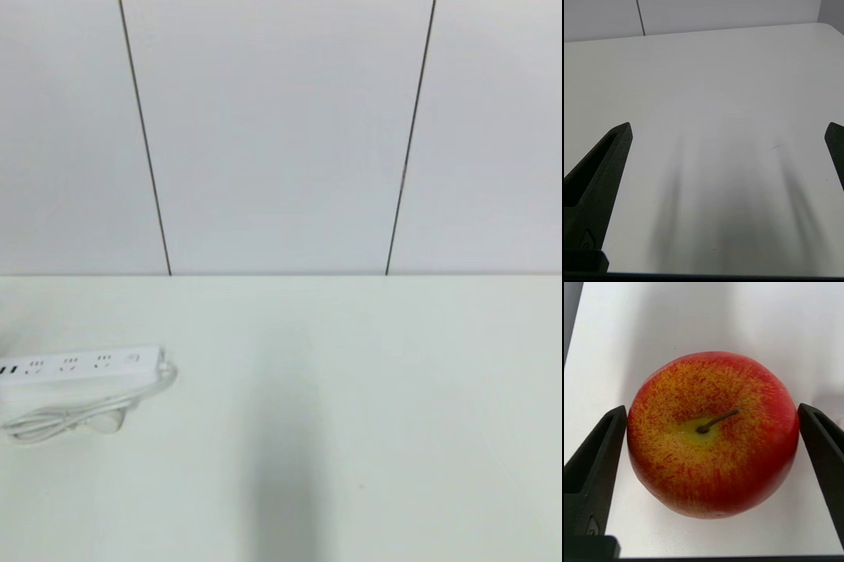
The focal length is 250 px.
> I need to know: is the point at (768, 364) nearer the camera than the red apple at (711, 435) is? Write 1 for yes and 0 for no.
0
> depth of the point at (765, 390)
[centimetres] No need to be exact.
10 cm.
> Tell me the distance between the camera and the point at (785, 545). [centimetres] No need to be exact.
16 cm.
